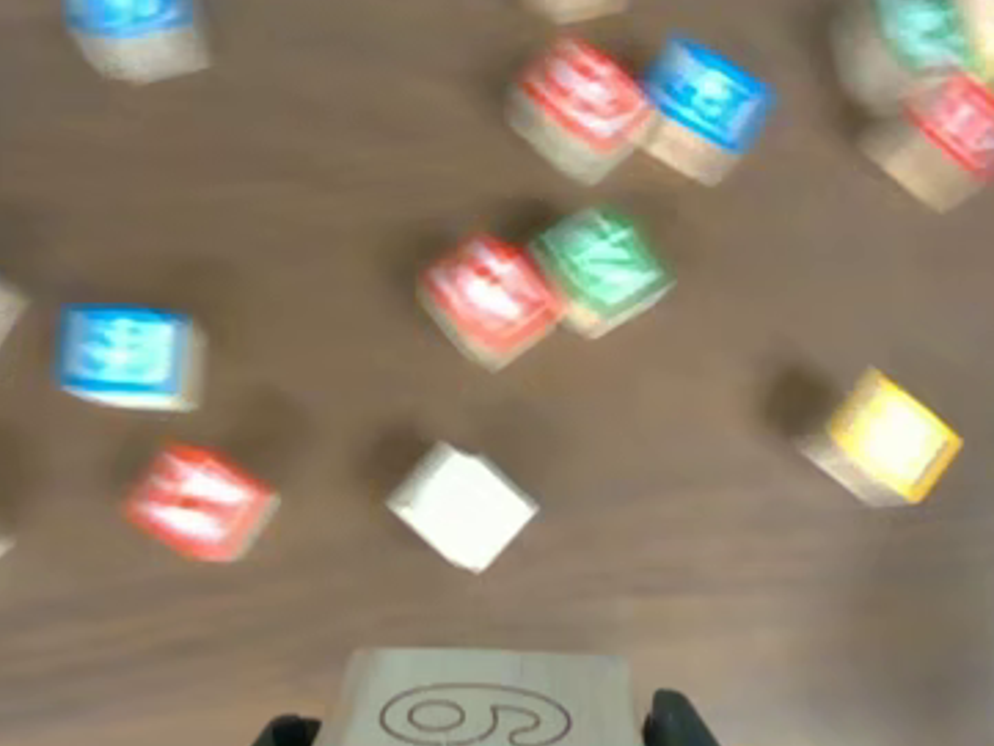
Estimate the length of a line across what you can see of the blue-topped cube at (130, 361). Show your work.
Real size ≈ 3.7 cm
Edge pixels: (126, 407), (136, 305)
Apparent size = √((136 − 126)² + (407 − 305)²) = 102 px
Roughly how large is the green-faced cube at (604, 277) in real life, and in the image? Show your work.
Real size ≈ 4.6 cm
Edge pixels: (568, 217), (629, 319)
Apparent size = √((629 − 568)² + (319 − 217)²) = 119 px
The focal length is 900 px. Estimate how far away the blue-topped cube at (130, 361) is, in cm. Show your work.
Depth = focal length × real size / apparent size = 900 × 3.7 / 102 = 32.6 cm
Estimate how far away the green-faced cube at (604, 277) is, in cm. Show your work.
Depth = focal length × real size / apparent size = 900 × 4.6 / 119 = 34.8 cm
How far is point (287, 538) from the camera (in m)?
0.339
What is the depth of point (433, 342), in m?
0.352
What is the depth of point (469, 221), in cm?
35.9
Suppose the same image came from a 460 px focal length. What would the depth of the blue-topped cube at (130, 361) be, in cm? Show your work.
Depth = focal length × real size / apparent size = 460 × 3.7 / 102 = 16.7 cm
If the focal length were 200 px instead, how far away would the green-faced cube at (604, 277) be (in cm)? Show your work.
Depth = focal length × real size / apparent size = 200 × 4.6 / 119 = 7.7 cm
